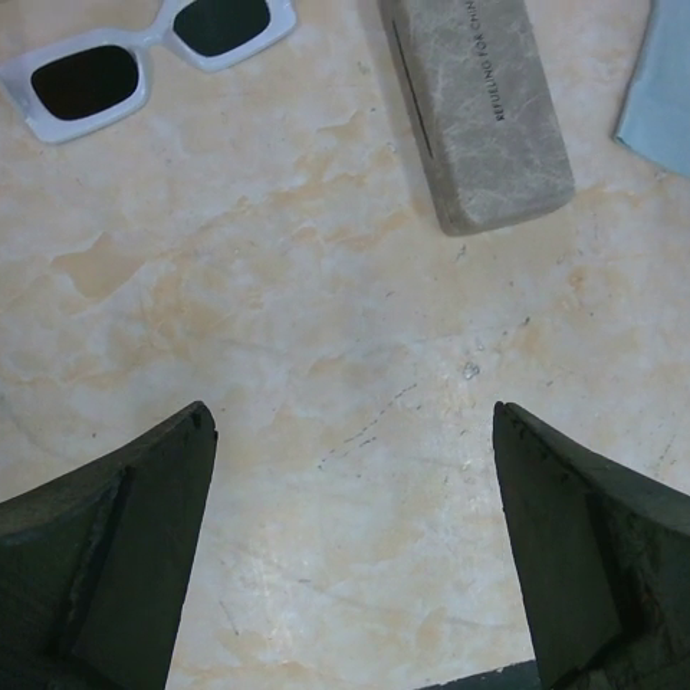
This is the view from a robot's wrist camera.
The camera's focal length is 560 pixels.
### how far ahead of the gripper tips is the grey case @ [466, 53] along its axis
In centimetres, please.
The approach depth from the fingertips to the grey case @ [466, 53] is about 21.2 centimeters.

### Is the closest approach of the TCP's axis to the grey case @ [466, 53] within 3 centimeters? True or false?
false

